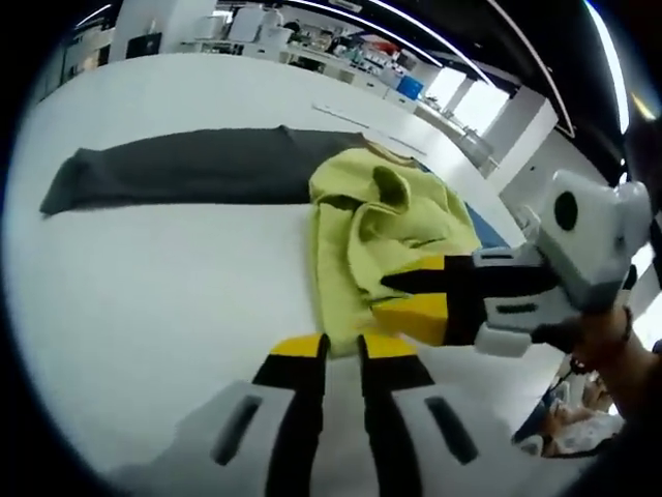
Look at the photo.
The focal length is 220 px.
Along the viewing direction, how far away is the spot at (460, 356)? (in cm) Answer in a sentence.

The distance between the lens and the spot at (460, 356) is 16 centimetres.

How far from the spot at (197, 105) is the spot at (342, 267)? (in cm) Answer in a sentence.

The distance separating the spot at (342, 267) and the spot at (197, 105) is roughly 33 centimetres.

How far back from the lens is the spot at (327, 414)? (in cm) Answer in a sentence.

The z-distance from the camera to the spot at (327, 414) is 10 centimetres.

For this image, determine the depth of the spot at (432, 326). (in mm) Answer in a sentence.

The z-distance from the camera to the spot at (432, 326) is 108 millimetres.

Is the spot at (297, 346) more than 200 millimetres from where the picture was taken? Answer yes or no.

No

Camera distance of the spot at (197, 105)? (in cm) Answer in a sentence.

The spot at (197, 105) sits 23 centimetres from the camera.

